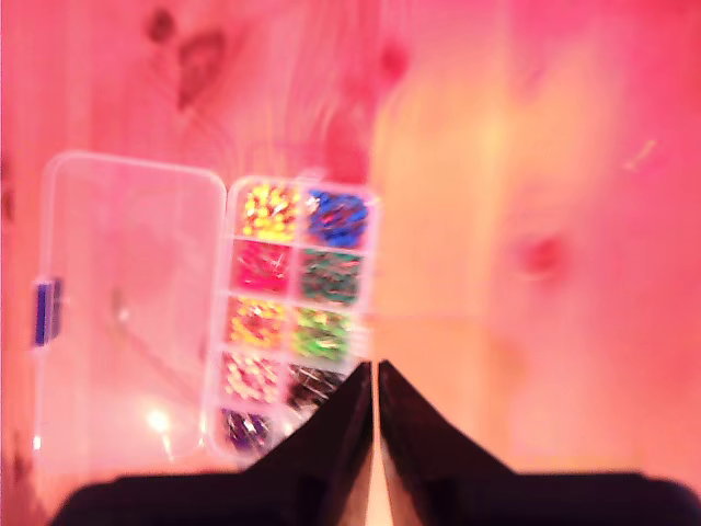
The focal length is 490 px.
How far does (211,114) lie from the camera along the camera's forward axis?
0.23 m

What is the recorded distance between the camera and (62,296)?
25.7 cm

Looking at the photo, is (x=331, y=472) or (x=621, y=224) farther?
(x=621, y=224)

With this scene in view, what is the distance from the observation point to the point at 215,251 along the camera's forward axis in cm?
23.7

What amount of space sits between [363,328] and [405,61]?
0.11 m

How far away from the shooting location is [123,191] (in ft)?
0.80

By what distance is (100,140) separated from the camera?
244mm

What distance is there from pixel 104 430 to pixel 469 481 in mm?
256

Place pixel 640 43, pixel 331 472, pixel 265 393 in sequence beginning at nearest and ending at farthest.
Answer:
pixel 331 472 < pixel 640 43 < pixel 265 393

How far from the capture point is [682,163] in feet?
0.63

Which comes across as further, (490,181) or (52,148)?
(52,148)

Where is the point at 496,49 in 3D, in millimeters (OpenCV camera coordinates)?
(56, -89, 202)

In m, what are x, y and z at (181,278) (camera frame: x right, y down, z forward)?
(-0.086, 0.005, 0.242)

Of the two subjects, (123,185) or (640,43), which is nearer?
(640,43)

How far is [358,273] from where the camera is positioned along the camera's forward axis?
0.21 meters

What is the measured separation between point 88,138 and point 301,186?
11.7cm

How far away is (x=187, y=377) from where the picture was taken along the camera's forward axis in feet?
0.81

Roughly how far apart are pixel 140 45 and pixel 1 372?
0.19 m

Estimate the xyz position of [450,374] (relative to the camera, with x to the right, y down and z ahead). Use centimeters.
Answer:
(4.1, 4.7, 22.0)

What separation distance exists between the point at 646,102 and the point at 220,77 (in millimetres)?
180

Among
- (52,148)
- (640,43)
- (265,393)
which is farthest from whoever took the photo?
(52,148)

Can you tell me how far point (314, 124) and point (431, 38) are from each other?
60 millimetres

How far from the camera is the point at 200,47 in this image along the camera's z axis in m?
0.23
